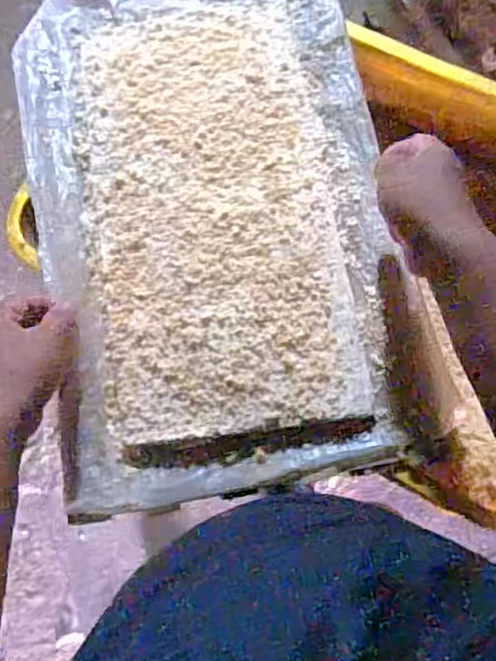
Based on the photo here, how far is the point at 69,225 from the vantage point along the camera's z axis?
2.019 feet

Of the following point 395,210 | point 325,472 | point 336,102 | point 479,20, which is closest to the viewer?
point 395,210

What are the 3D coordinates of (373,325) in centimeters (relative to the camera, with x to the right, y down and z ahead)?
(11.4, -0.5, 56.8)

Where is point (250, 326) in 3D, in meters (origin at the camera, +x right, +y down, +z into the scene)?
(0.003, -0.004, 0.552)

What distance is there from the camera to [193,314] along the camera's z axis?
0.557 m

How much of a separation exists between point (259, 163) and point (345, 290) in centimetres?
14.6

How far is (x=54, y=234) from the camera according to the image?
0.597 meters

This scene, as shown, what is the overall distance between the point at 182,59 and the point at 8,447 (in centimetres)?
40.8

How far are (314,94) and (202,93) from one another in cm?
11.2

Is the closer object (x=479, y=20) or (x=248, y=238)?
(x=248, y=238)

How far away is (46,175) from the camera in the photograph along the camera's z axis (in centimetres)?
62.2

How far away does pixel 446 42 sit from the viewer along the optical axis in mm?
909

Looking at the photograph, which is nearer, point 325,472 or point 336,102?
point 325,472

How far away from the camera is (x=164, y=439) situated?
556mm

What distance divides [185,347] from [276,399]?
0.093 m

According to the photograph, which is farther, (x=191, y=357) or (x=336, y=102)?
(x=336, y=102)

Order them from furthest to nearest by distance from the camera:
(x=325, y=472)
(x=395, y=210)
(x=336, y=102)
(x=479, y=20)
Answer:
(x=479, y=20) → (x=336, y=102) → (x=325, y=472) → (x=395, y=210)

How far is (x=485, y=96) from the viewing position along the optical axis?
2.123 ft

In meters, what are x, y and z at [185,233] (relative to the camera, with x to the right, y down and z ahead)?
(-0.057, -0.089, 0.575)

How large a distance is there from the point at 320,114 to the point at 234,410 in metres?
0.302

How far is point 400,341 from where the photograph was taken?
1.853 ft

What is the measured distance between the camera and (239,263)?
56.2cm

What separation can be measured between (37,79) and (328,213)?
34.7 cm
